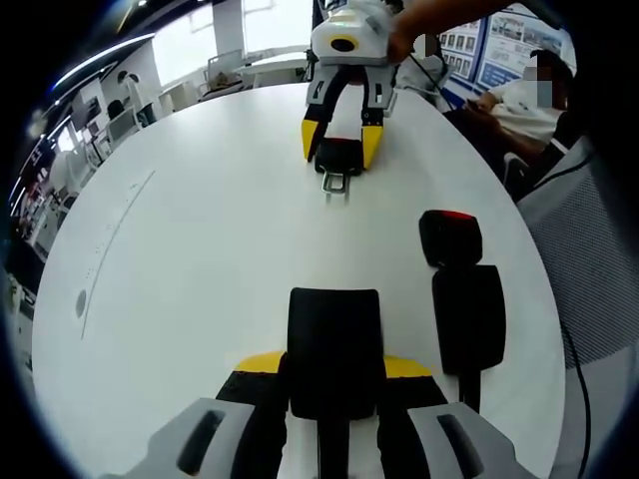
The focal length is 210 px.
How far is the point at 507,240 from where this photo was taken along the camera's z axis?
179 millimetres

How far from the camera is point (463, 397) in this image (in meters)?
0.100

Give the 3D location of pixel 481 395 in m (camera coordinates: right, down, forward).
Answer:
(0.116, 0.105, 0.104)

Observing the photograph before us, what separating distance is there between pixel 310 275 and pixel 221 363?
9.3 centimetres

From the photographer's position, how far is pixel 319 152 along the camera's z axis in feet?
0.671

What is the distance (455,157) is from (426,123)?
13.3cm

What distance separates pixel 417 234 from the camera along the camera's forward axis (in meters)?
0.179

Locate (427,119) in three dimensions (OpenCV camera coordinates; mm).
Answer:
(211, -296, 345)

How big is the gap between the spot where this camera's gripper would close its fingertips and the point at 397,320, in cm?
5.3

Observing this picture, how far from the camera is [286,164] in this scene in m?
0.233

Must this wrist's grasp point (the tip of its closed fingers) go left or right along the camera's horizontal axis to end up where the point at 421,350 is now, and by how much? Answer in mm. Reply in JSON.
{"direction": "right", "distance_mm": 61}

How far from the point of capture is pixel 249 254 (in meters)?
0.167

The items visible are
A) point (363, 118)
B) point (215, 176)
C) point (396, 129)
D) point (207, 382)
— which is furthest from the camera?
point (396, 129)

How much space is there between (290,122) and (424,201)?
0.262m

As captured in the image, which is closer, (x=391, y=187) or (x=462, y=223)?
(x=462, y=223)

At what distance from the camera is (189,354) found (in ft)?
0.398

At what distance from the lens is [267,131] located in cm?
28.8

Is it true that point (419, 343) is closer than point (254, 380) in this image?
No

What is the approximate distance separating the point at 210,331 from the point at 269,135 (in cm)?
28.6

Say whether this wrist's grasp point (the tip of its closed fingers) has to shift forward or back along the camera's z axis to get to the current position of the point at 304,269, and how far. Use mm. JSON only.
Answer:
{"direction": "forward", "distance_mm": 44}

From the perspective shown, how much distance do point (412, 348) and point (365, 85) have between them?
0.266m

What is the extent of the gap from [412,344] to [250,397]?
0.110m

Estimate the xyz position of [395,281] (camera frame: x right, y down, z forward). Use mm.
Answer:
(51, 18, 155)

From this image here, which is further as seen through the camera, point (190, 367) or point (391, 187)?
point (391, 187)

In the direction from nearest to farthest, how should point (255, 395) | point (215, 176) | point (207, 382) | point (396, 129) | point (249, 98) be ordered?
point (255, 395)
point (207, 382)
point (215, 176)
point (396, 129)
point (249, 98)

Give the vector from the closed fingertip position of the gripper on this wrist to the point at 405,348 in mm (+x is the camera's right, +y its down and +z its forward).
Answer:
(49, 4, 13)

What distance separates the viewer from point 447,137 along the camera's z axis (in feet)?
0.991
